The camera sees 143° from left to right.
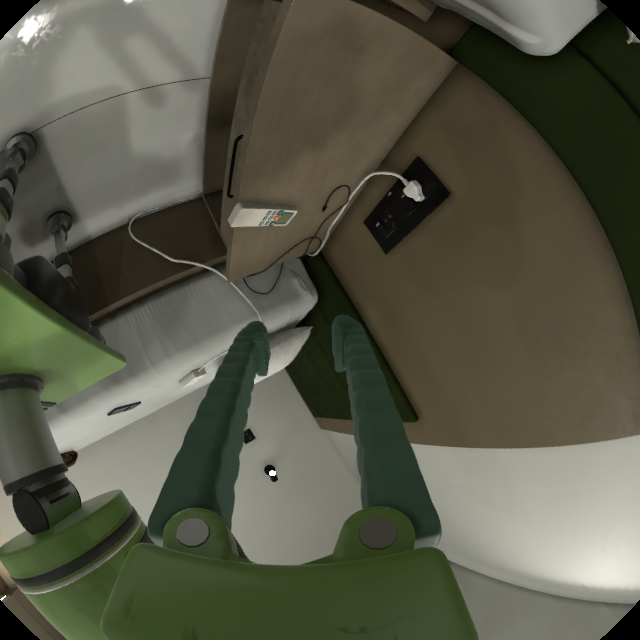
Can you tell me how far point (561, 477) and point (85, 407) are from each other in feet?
4.714

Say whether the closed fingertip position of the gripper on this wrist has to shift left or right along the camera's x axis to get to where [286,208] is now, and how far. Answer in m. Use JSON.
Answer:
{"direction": "left", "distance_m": 0.053}

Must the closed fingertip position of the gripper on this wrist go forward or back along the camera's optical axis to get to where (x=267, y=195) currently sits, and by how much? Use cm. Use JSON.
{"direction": "forward", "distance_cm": 21.9}

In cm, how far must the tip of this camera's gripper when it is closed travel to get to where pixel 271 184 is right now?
34.1

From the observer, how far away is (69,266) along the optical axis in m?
0.460

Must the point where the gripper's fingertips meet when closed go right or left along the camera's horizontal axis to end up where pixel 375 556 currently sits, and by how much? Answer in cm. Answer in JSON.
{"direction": "right", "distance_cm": 3.0}

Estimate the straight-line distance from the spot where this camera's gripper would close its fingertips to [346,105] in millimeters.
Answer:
377

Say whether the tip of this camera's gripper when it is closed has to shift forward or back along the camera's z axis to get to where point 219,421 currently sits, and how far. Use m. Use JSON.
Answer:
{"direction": "back", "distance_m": 0.135}

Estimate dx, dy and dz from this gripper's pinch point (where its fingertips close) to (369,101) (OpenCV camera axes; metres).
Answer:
(0.101, -0.387, 0.083)

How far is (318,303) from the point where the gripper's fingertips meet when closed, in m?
0.780

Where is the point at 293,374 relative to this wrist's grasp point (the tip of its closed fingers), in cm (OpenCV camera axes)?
(-15.9, 34.5, 144.8)

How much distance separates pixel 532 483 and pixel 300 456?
61.44 inches

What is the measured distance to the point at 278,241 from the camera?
65.9 cm

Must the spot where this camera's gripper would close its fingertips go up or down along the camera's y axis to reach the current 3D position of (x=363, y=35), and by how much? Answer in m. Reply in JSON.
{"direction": "up", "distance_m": 0.388}

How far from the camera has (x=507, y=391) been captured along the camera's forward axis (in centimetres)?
48.8

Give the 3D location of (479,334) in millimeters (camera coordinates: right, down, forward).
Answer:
(368, 33, 512)

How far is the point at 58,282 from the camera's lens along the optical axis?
0.290 m

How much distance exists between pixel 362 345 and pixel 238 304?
700mm

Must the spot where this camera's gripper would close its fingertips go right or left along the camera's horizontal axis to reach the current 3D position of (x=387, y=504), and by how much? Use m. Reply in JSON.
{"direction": "right", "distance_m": 0.036}

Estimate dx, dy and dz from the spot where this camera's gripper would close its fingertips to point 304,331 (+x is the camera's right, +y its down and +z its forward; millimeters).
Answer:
(-46, 28, 811)
